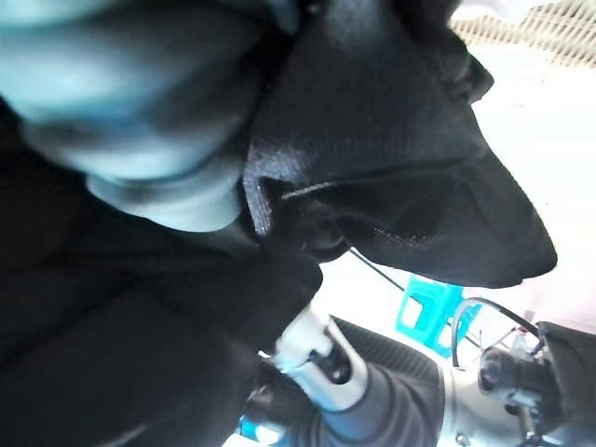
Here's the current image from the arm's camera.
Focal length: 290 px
point 486,189 distance from lens (metres) = 0.068
which farther point 396,16 vs point 290,312 = point 290,312
camera depth of point 143,429 (metres) = 0.084
point 533,427 camera depth (metres) = 0.142
line length point 396,16 to point 450,164 (metres) = 0.031
estimated depth of point 489,196 (metres) = 0.069
range point 533,427 to point 489,196 (metres) = 0.146
sensor-to-point 450,164 distance (metres) = 0.064
